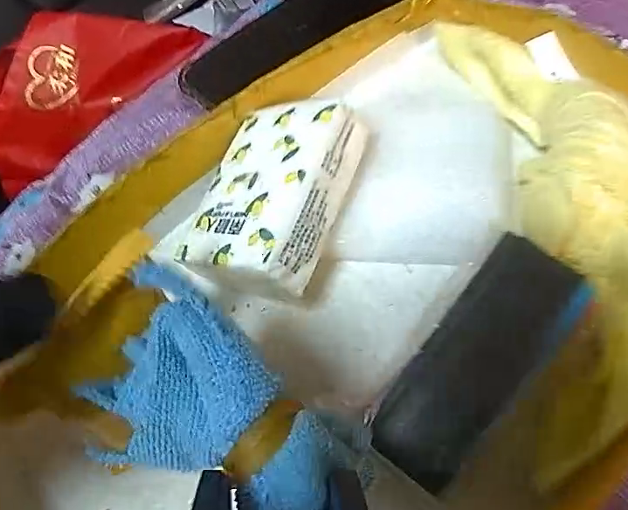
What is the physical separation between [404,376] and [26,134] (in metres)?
0.783

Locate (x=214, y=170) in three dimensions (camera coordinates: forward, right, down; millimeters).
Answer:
(226, -42, -37)

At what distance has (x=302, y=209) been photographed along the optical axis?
173 mm

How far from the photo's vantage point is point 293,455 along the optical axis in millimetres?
114

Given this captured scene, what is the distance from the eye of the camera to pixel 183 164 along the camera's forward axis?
0.217 m

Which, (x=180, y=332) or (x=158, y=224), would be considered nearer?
(x=180, y=332)

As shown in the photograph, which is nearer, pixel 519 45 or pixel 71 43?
pixel 519 45

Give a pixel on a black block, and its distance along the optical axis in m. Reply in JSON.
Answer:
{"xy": [479, 359], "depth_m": 0.144}

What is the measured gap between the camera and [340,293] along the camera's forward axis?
0.196 m

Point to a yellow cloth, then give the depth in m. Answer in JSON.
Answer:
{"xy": [602, 167], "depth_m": 0.153}

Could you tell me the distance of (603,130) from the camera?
0.514 ft

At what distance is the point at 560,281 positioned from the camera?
0.147 metres

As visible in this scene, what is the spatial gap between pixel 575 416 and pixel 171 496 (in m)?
0.137

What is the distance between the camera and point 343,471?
4.62 inches

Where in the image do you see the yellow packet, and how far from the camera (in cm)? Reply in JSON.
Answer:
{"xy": [103, 359], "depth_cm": 14.2}

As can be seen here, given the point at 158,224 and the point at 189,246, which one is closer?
the point at 189,246

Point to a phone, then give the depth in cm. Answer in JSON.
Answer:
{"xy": [314, 11], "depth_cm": 27.2}

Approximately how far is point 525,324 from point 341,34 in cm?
15.1

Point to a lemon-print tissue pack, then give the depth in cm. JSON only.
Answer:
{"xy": [279, 193], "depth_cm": 17.7}

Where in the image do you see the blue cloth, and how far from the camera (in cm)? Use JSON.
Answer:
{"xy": [190, 394], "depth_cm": 12.3}

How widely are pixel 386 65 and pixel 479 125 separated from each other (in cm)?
6.6

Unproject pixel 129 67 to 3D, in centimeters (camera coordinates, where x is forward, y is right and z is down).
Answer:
(74.8, -27.0, -29.3)

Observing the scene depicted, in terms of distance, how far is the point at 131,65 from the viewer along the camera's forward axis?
2.448ft
